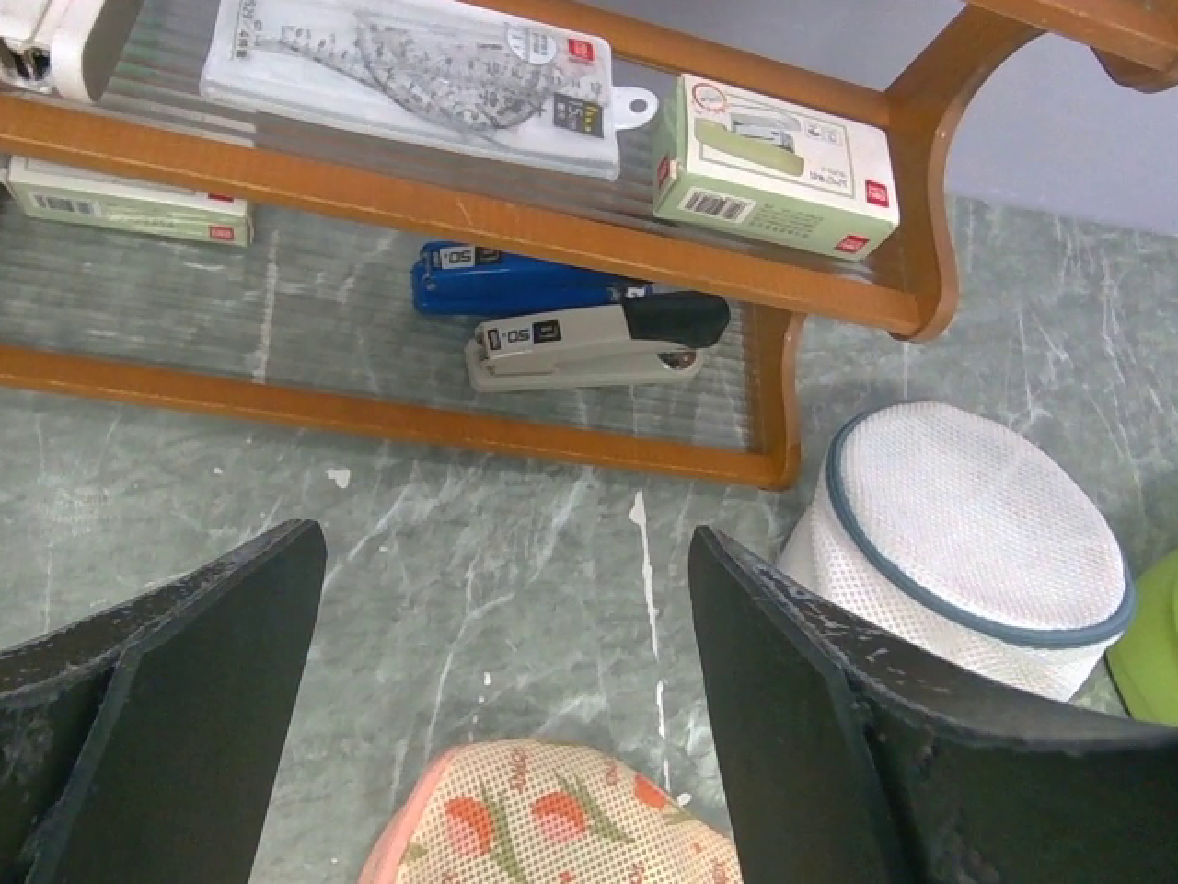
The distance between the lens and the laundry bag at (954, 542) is 40.3 centimetres.
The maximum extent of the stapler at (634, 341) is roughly 15.0 centimetres.
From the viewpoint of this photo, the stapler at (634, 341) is 44.8 centimetres away.
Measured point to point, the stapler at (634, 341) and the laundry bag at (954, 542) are 19.7 centimetres apart.
